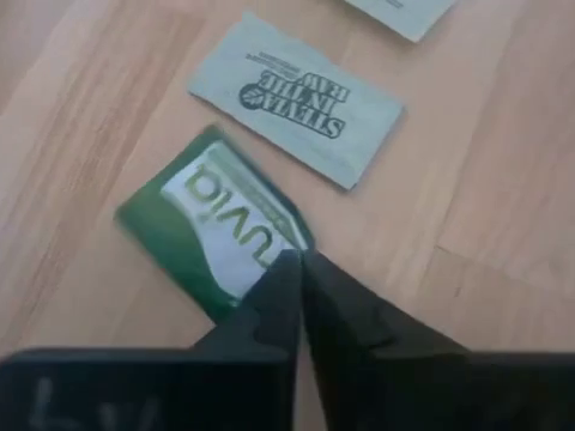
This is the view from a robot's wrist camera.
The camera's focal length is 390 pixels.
If y coordinates were measured upward from the bottom edge of the photo, which of the pale Stevia sachet @ x=296, y=98 or the green Truvia sachet @ x=213, y=228 would have the smaller y? Return JSON. -> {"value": "the green Truvia sachet"}
If y coordinates were measured upward from the bottom edge of the photo, which of the pale Stevia sachet @ x=296, y=98 or the green Truvia sachet @ x=213, y=228 would have the larger y? Return JSON. -> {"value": "the pale Stevia sachet"}
